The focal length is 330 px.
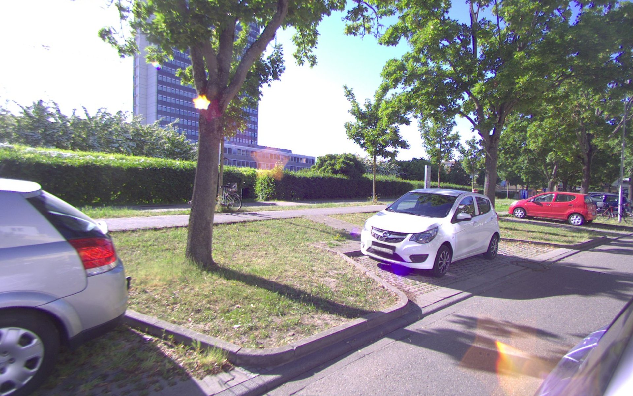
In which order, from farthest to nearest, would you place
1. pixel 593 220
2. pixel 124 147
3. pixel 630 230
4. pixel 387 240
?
1. pixel 124 147
2. pixel 593 220
3. pixel 630 230
4. pixel 387 240

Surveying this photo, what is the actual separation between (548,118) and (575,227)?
7377mm

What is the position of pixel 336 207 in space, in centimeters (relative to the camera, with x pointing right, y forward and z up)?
(105, 1453, -55)

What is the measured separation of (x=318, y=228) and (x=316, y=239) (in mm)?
1374

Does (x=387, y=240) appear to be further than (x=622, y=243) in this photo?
No

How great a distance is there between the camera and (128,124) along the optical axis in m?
26.2

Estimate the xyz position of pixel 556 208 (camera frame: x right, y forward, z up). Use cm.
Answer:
(1160, 1552, -66)

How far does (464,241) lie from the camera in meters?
6.17

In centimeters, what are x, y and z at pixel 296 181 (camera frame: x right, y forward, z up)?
(-91, 1915, 70)

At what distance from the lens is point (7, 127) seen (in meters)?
24.5

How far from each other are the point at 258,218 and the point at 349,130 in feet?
35.8

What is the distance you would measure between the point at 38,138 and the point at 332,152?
20572 mm

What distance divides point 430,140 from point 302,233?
21129 mm

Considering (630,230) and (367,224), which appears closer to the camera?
(367,224)

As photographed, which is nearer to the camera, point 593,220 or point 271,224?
point 271,224

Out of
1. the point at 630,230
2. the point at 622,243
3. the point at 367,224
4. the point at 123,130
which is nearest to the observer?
the point at 367,224

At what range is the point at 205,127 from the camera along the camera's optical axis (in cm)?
514

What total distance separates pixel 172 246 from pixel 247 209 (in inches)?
211

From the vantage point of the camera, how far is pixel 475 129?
11.6 metres

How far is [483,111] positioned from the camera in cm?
1197

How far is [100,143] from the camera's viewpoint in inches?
1035

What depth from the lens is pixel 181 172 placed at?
1392 centimetres

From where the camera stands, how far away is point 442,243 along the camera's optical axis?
5.57 m
